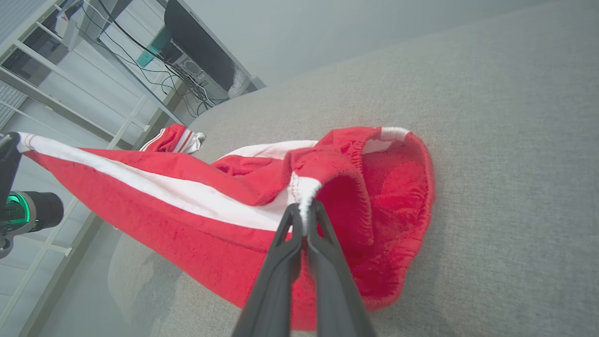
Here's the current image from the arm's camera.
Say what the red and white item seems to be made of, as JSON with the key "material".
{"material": "fabric"}
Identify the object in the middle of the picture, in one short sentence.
It is a red piece of clothing or cloth with white stripes.
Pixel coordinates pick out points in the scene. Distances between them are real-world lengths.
Quick check: how far is the spot at pixel (288, 97) from the spot at pixel (312, 211)? Use a full sentence.
The distance from the spot at pixel (288, 97) to the spot at pixel (312, 211) is 33.4 cm.
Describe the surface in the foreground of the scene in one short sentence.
It is a plain, flat grey surface with a rounded edge.
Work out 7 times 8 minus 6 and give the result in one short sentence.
The result is 50.
